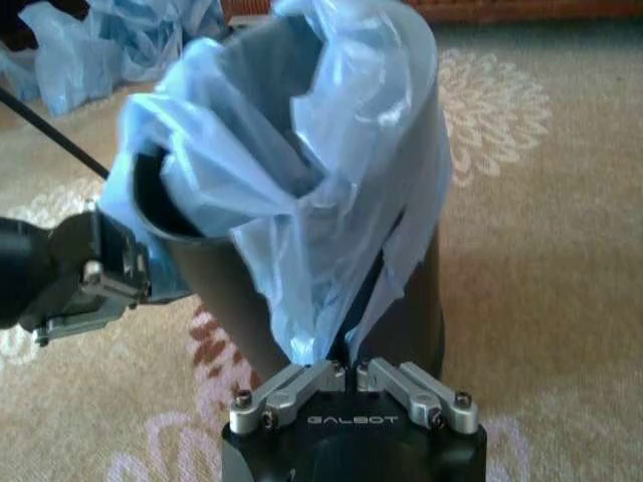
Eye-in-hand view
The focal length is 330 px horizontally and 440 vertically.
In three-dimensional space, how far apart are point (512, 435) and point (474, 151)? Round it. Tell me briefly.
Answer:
Somewhere around 40 cm.
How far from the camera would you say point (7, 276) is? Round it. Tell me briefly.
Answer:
Looks like 17 cm.
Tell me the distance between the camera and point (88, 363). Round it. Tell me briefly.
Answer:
About 47 cm.
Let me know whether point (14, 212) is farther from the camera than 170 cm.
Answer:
No.
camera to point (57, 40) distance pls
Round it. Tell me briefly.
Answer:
About 101 cm from the camera.
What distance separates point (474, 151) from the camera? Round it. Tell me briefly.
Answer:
Looks like 61 cm.
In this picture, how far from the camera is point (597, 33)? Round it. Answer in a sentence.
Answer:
The depth is 77 cm.
